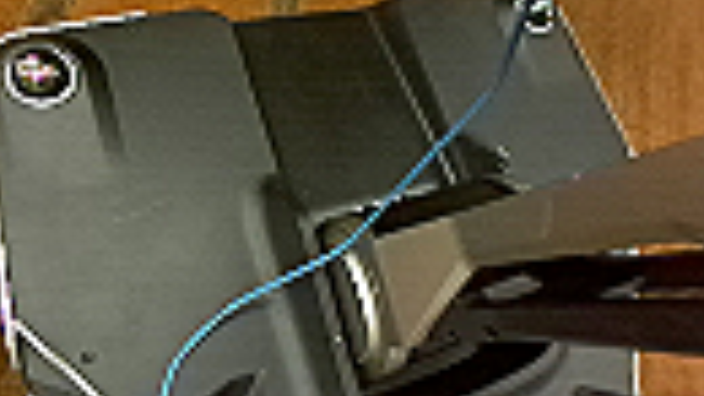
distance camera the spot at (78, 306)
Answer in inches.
Around 14.1 in.
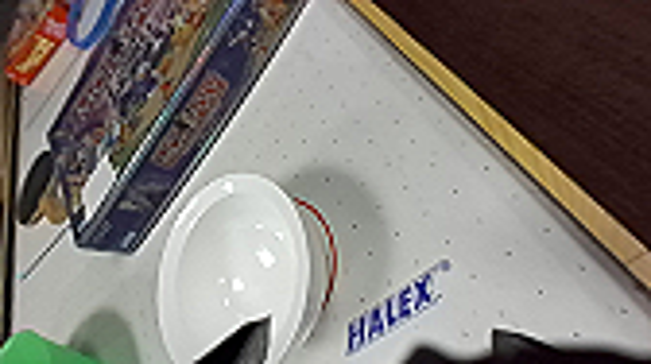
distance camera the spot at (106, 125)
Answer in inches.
Around 17.1 in.
